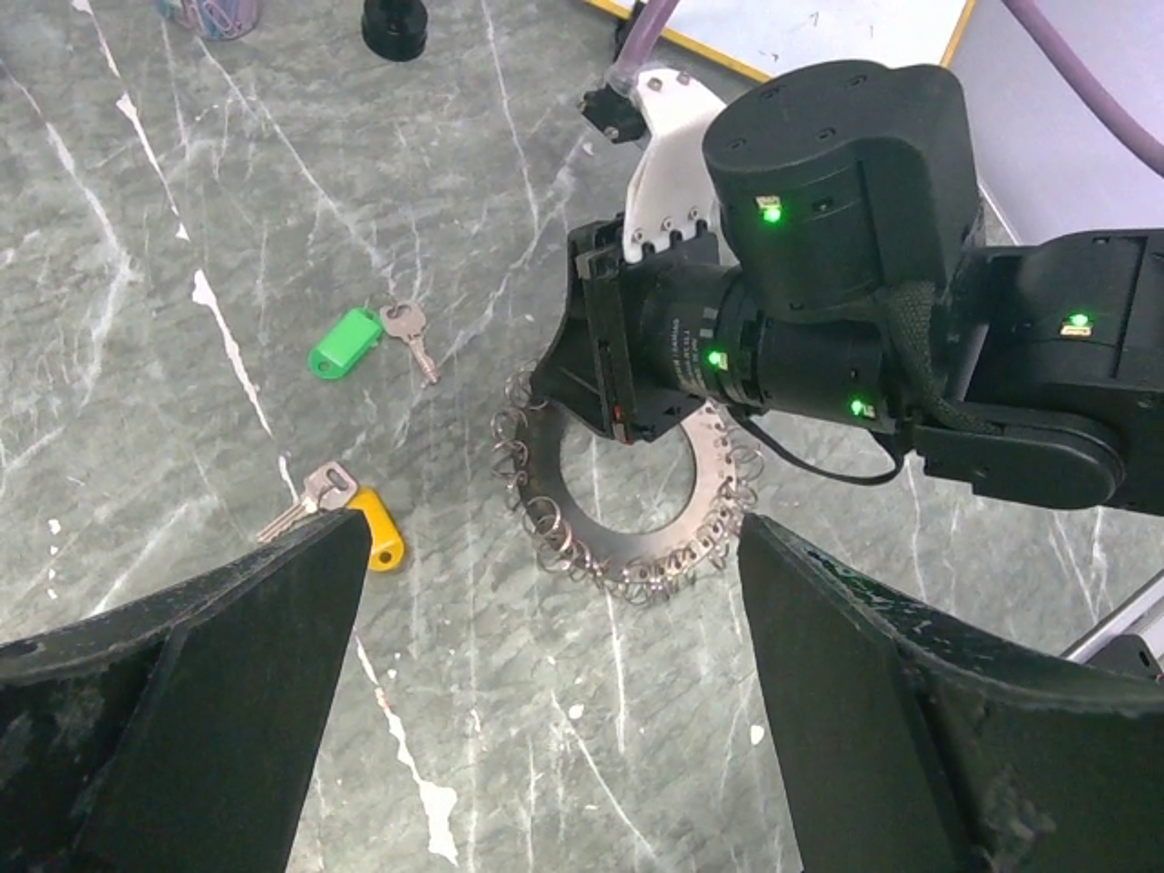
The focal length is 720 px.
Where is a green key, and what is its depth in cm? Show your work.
Pixel: (337, 353)
Edges: (317, 375), (374, 314)
Apparent size = √((374 − 317)² + (375 − 314)²) = 83 px
Actual size ≈ 4.6 cm
Depth = focal length × actual size ÷ apparent size = 720 × 4.6 ÷ 83 = 39.9 cm
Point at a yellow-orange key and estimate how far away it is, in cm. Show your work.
Pixel: (386, 555)
Edges: (362, 486), (391, 568)
Apparent size = √((391 − 362)² + (568 − 486)²) = 87 px
Actual size ≈ 4.6 cm
Depth = focal length × actual size ÷ apparent size = 720 × 4.6 ÷ 87 = 38.1 cm
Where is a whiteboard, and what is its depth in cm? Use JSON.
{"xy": [761, 37], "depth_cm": 51.6}
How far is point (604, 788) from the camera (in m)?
0.36
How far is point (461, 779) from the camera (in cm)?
34.5
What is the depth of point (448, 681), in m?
0.36
